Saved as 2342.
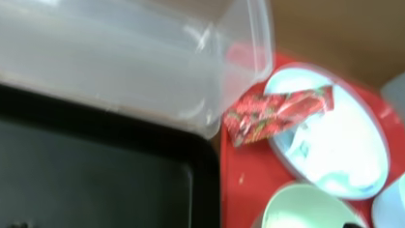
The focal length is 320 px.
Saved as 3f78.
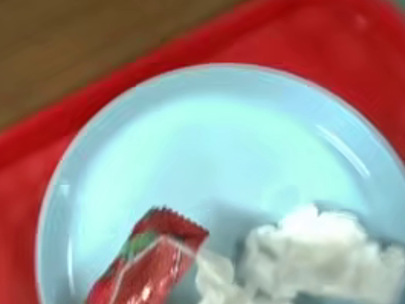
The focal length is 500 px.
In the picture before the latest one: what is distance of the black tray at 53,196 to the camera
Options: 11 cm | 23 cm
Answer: 23 cm
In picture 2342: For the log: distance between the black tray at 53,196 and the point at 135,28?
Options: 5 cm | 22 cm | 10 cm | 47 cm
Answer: 22 cm
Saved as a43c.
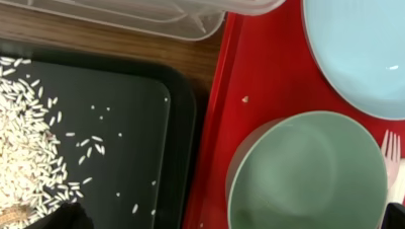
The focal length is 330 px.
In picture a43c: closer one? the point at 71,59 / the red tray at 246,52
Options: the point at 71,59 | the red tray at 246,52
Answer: the point at 71,59
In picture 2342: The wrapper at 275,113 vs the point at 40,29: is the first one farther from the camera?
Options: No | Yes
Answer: Yes
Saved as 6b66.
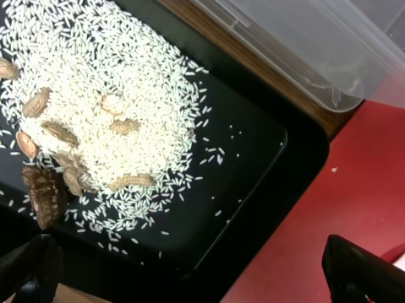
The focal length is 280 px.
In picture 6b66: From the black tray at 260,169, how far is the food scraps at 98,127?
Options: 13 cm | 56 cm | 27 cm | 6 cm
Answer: 13 cm
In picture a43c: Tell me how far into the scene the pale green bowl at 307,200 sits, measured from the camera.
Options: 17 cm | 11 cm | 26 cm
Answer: 26 cm
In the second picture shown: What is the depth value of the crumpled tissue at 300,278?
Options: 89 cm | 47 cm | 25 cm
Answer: 25 cm
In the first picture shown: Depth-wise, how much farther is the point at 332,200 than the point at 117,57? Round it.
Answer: 5 cm.
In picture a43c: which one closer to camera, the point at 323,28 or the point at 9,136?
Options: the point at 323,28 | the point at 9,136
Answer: the point at 9,136
